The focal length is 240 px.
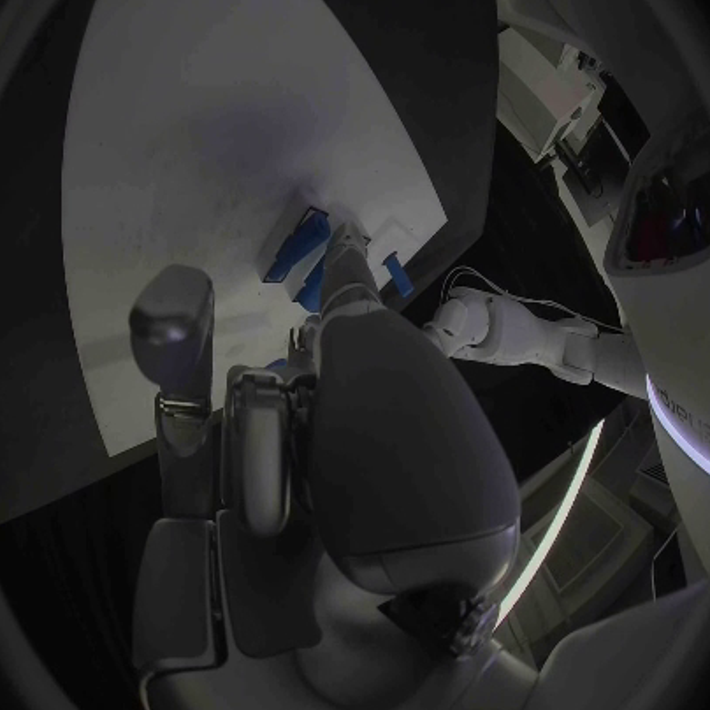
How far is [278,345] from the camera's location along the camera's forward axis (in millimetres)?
288

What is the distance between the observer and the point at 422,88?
0.111 metres

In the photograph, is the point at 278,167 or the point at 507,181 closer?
the point at 278,167

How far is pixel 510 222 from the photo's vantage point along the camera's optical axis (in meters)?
0.965

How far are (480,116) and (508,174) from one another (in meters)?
1.126

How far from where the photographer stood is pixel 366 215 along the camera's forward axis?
7.46 inches

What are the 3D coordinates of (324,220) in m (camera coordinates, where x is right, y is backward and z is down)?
(-0.017, -0.128, -0.063)

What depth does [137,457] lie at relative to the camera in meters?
0.270

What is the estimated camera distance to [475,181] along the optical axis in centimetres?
28.7

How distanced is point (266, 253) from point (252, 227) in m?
0.026

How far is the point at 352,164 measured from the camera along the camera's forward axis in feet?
0.432

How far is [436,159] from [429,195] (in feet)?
0.163

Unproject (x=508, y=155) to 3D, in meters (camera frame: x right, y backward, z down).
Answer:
(0.792, -0.887, -0.788)

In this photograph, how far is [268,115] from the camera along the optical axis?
75 millimetres

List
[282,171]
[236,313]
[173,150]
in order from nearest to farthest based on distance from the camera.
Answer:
[173,150]
[282,171]
[236,313]

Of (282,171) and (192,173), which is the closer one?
(192,173)

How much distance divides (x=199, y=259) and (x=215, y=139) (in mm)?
57

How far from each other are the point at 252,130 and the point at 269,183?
0.094 feet

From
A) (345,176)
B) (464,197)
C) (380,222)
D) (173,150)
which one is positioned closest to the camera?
(173,150)

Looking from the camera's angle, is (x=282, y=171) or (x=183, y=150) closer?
(x=183, y=150)

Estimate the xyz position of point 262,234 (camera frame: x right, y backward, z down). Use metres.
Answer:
(-0.056, -0.130, -0.059)

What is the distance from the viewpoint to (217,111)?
0.196 feet
